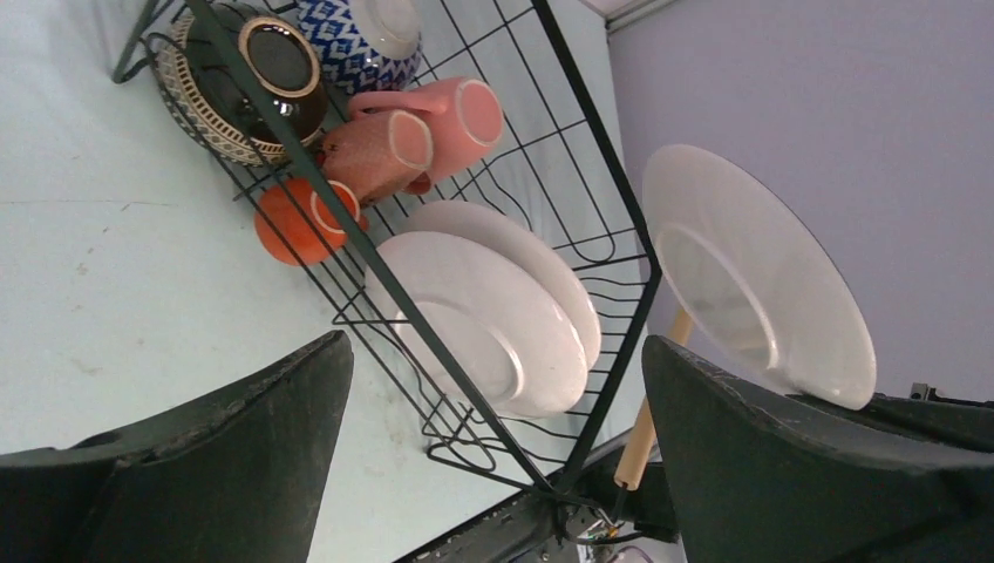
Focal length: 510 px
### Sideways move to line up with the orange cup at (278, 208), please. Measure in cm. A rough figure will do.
left: 15 cm

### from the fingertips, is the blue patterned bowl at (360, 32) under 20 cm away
nope

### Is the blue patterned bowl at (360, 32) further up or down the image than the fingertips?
up

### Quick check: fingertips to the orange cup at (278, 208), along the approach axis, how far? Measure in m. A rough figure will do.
0.18 m

